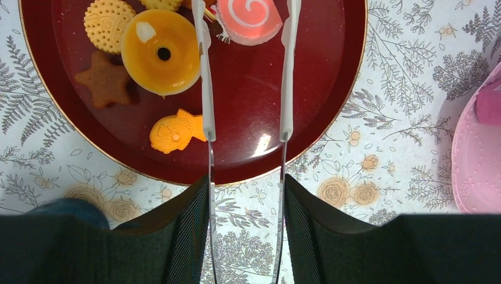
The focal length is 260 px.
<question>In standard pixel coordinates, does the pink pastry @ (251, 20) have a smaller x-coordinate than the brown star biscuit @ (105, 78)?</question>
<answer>no</answer>
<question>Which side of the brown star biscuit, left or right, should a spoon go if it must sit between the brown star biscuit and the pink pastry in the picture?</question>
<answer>right</answer>
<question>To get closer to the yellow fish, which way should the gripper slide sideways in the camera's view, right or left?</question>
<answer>left</answer>
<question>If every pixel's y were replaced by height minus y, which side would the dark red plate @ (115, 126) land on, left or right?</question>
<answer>left</answer>
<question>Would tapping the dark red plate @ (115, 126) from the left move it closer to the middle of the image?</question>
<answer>yes</answer>
